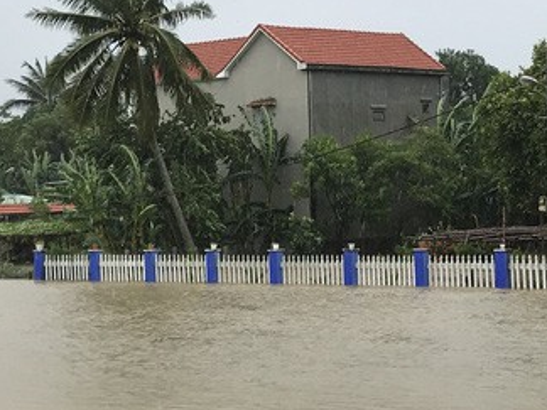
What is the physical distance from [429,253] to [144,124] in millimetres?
10874

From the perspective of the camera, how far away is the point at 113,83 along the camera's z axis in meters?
36.6

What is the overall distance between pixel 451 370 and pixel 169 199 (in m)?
23.9

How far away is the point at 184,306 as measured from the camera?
2747 centimetres

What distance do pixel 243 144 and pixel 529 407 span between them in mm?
29511

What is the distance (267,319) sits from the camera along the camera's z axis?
23474 millimetres

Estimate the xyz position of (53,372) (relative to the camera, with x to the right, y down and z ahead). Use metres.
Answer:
(-2.98, 2.26, 16.79)

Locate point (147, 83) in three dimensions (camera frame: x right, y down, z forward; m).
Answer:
(-3.79, -3.66, 37.56)

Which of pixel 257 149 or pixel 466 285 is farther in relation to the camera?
pixel 257 149

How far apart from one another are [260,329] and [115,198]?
60.9 feet

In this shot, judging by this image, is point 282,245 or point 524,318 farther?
point 282,245

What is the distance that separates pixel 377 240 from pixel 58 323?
18.6 metres

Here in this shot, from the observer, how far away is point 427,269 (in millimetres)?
29565

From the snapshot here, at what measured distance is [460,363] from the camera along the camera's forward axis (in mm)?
16080

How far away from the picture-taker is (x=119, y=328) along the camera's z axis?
75.4ft

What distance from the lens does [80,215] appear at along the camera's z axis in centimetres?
3931

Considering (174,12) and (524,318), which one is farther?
(174,12)

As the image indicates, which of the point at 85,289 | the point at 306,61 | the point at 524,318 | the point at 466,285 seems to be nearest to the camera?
the point at 524,318

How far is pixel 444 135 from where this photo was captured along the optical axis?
40305mm

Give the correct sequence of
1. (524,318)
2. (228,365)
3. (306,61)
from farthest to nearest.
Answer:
(306,61)
(524,318)
(228,365)

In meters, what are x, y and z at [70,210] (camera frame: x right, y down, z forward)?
(-7.93, 0.20, 48.56)

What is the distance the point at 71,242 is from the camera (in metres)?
43.7

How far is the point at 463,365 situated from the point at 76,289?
66.7 feet
